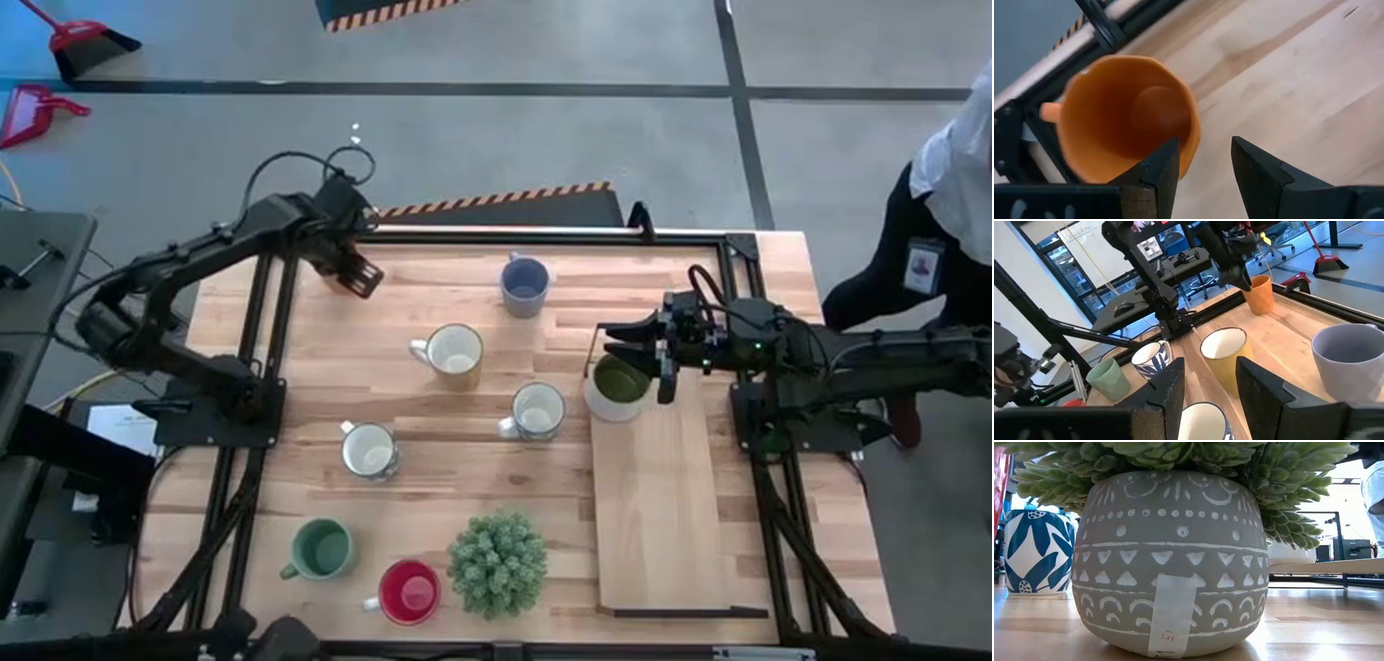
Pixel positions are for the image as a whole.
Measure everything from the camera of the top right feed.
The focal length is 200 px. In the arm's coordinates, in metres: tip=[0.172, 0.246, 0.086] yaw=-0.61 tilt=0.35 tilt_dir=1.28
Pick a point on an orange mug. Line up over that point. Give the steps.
Orange mug: pixel (1116, 115)
Going straight down, the gripper lands at: (1210, 127)
Offset right in the image ≈ -0.092 m
Offset up in the image ≈ 0.014 m
Image right, in the arm's axes = (cos(yaw), sin(yaw)) = (cos(-0.61), sin(-0.61)) = (0.820, -0.573)
Image up, in the arm's axes = (-sin(yaw), cos(yaw)) = (0.573, 0.820)
Move = offset right × image right + offset up × image up = -0.092 × (0.820, -0.573) + 0.014 × (0.573, 0.820) = (-0.067, 0.064) m
Goal = tip + move = (0.172, 0.246) + (-0.067, 0.064) = (0.105, 0.310) m
Distance to move = √((-0.067)² + 0.064²) = 0.093 m
Lined up already (within 0.02 m)? 0.093 ≥ 0.02, so no
